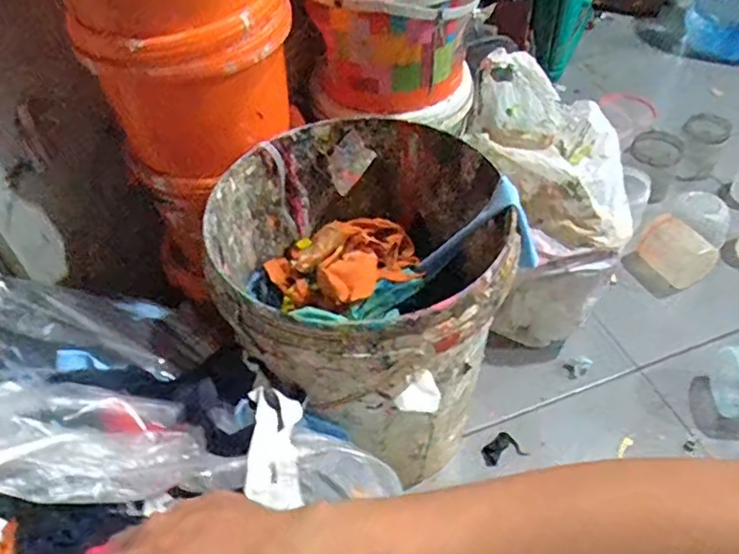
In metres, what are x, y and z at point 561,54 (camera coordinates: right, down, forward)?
(0.434, -0.503, 1.367)

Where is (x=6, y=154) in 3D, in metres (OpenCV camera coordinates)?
(-0.415, -0.140, 0.692)

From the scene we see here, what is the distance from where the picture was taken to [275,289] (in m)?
0.694

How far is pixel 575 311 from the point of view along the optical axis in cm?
83.4

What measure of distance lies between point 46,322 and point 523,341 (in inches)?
24.81

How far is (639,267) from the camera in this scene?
994mm

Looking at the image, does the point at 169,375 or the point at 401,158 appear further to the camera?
the point at 401,158

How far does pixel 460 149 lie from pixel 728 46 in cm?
110.7

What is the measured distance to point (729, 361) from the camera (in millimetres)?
860

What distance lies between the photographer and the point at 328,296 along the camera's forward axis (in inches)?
26.00

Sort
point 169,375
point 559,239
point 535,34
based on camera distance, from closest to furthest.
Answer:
1. point 169,375
2. point 559,239
3. point 535,34

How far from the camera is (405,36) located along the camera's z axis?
66.5 cm

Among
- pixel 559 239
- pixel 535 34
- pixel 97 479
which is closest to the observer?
pixel 97 479

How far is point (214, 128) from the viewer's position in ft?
2.127

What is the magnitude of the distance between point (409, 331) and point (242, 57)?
31.8 cm

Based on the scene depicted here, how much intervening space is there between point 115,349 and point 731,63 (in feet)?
4.886

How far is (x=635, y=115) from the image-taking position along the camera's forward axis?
105.8cm

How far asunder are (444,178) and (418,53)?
144mm

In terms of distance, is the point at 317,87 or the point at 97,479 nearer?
the point at 97,479

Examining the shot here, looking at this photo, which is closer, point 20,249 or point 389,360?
point 389,360

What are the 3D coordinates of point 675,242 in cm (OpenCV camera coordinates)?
(49.1, -5.5, 97.0)

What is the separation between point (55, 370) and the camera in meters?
0.584

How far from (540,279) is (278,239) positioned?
13.87 inches
